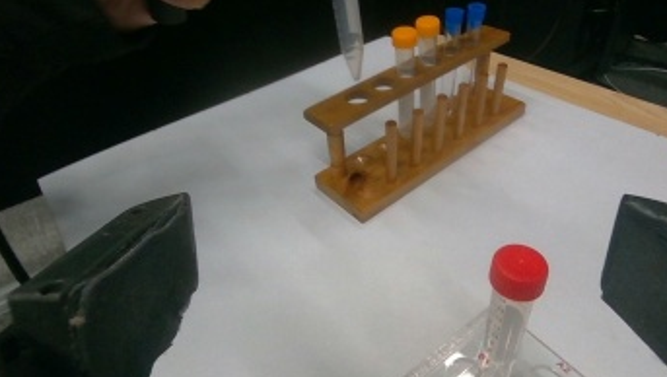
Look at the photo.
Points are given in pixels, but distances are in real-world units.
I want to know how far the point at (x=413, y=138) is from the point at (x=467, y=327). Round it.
20 cm
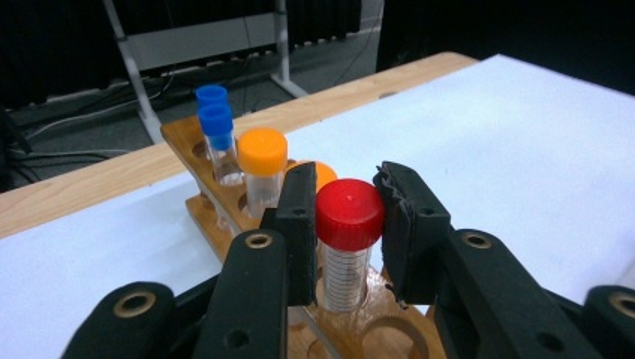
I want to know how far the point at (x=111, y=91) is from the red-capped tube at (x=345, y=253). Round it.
213 cm
